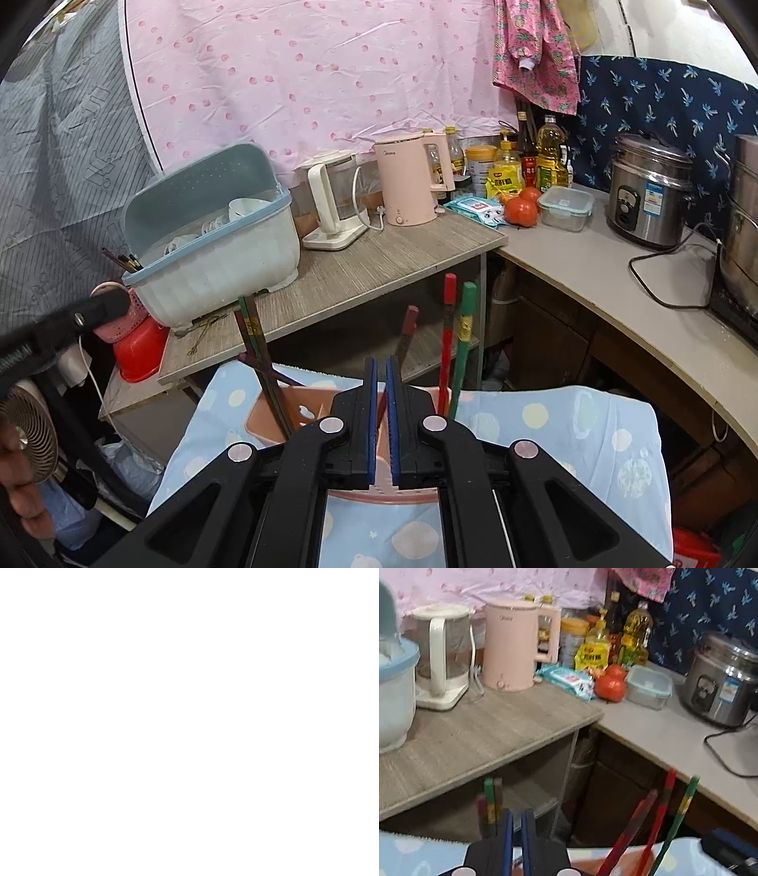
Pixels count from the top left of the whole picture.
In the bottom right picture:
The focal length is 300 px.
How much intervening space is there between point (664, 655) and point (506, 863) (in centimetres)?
132.1

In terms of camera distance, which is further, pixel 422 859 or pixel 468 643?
pixel 468 643

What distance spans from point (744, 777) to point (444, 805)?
0.850 meters

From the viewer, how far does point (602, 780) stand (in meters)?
0.995

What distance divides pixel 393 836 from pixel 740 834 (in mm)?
766

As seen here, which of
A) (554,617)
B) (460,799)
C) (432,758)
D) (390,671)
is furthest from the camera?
(460,799)

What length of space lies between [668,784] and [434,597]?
0.692 m

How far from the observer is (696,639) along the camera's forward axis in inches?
44.50

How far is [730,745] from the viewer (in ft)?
2.654

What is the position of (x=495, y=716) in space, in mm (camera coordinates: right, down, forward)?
(-165, -12, 666)

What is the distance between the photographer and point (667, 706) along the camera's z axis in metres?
0.945

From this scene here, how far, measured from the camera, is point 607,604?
1.130m

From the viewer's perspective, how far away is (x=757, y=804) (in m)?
0.598

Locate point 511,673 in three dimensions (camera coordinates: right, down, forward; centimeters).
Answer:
(-14.6, -12.8, 77.1)

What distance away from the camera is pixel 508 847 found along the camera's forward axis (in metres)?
0.091

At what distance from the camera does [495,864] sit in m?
0.082

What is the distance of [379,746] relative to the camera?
1.544ft

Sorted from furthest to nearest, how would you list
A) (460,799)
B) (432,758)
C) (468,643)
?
(460,799), (468,643), (432,758)

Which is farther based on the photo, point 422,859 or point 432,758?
point 432,758

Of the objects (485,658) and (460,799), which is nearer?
(485,658)

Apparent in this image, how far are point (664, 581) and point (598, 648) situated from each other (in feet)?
1.474

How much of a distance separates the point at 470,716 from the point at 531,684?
0.228m

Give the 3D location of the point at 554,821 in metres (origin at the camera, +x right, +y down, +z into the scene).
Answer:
(-0.041, 0.342, 1.006)
